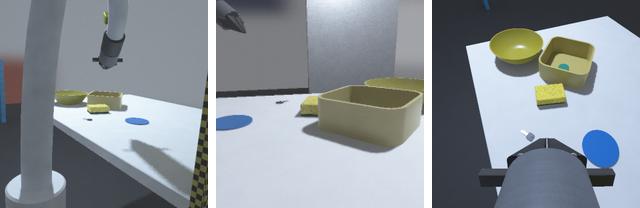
- camera range to the key @ (528, 135): 0.335 m
- the sponge @ (549, 94) z distance from camera: 0.369 m
- the bowl @ (516, 45) depth estimate: 0.538 m
- farthest of the point at (498, 28) and the coaster @ (600, 148): The point at (498, 28)
- depth to the cylinder @ (564, 66): 0.436 m
- depth to the bin @ (567, 56): 0.502 m
- nearer the camera, the point at (539, 100) or the point at (463, 196): The point at (539, 100)
